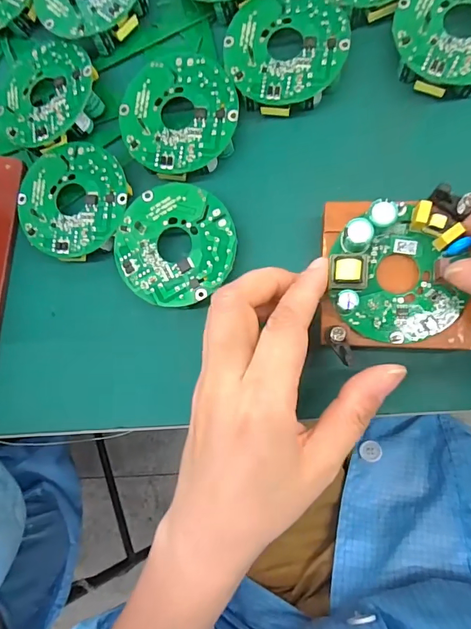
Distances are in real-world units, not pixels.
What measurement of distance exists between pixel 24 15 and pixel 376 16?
20.5 cm

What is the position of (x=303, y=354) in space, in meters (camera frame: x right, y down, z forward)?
(0.029, 0.018, 0.168)

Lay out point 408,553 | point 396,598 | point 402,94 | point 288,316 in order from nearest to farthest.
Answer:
point 288,316
point 402,94
point 396,598
point 408,553

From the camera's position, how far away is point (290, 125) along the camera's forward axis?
8.95 inches

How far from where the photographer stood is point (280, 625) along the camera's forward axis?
0.311m

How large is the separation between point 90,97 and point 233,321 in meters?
0.158

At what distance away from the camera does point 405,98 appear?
0.706 ft

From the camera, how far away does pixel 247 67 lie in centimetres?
21.9

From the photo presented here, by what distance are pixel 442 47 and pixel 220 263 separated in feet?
0.503

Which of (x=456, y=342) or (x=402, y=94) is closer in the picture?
(x=456, y=342)

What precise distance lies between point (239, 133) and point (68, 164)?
99 mm

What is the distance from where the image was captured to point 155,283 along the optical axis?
21.6 cm

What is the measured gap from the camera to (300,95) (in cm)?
21.3

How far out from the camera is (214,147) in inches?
8.60

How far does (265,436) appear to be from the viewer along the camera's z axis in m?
0.155

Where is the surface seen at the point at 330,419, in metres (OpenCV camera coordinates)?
(0.042, 0.047, 0.171)

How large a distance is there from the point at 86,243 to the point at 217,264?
0.248 feet

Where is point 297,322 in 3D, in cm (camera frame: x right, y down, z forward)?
(2.7, 0.4, 16.8)

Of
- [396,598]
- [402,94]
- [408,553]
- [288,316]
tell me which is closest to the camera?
[288,316]

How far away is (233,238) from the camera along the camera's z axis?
0.698 ft

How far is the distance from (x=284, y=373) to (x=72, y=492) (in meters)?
0.606

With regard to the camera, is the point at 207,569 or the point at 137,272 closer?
the point at 207,569

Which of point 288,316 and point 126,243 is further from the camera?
point 126,243
